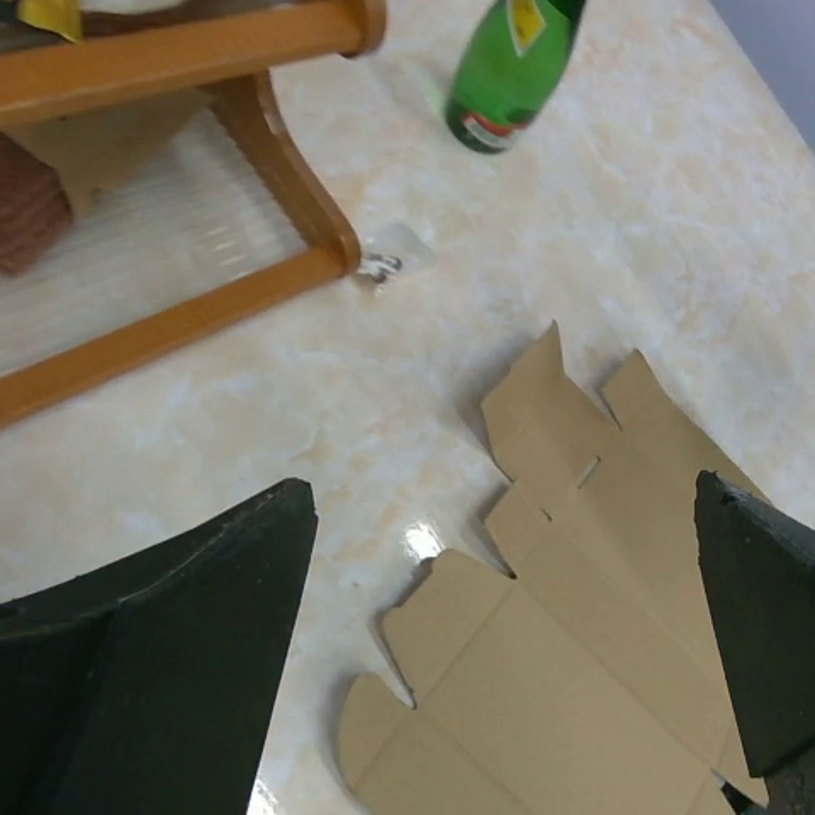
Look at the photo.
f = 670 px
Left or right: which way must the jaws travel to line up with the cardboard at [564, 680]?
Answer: right
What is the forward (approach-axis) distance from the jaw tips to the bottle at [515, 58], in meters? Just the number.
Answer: 0.368
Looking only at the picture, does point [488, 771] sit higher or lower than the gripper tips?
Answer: lower
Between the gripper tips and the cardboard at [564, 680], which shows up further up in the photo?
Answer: the gripper tips
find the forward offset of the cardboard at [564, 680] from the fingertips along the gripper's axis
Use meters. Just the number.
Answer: 0.049
